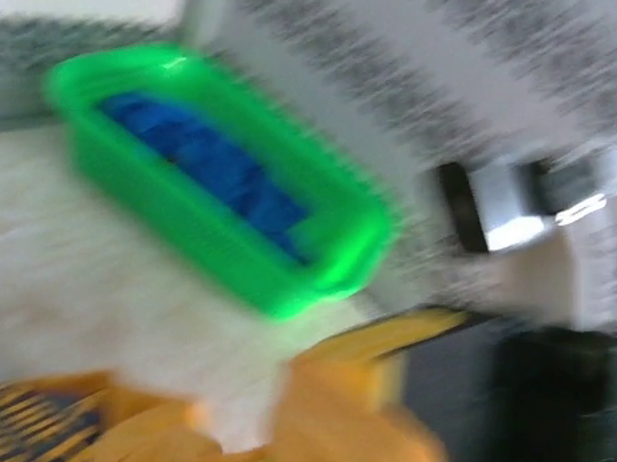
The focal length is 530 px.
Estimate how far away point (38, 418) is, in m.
0.329
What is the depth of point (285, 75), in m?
0.684
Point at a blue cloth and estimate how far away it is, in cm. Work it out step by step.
Position in the image: (222, 168)
Opposite edges: (125, 94), (294, 225)
Span in the image = √((294 − 125)² + (225 − 94)²) = 214 px
Physical span ≈ 25.5 cm
Distance = focal length × physical span / span in the image = 530 × 25.5 / 214 = 63.2 cm
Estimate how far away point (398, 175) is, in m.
0.655
